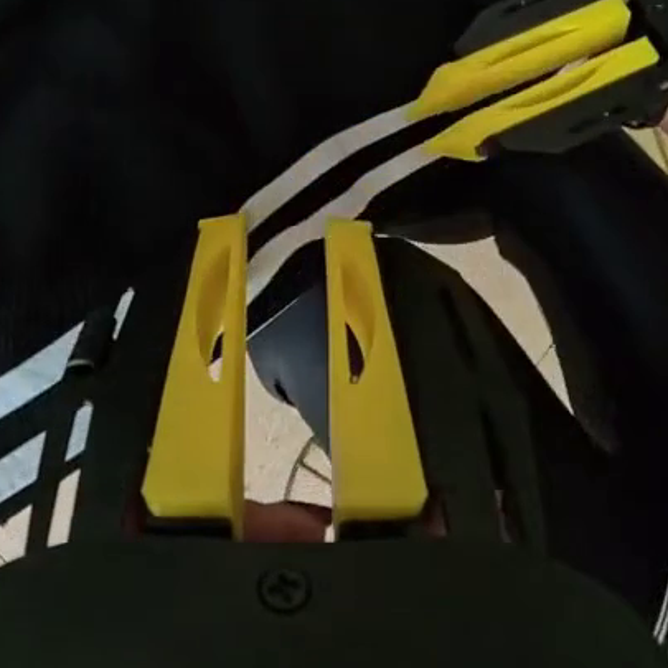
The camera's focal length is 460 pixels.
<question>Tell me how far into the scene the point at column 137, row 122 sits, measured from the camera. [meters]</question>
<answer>About 0.148 m.</answer>
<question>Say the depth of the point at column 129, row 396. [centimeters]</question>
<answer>About 7.7 cm.</answer>
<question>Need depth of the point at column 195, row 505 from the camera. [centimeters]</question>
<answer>About 6.6 cm.</answer>
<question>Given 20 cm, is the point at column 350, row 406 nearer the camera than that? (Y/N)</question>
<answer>Y.</answer>
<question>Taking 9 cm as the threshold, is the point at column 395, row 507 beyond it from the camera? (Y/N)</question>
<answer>N.</answer>
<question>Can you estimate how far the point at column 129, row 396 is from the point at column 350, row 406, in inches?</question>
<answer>About 1.5 in.</answer>
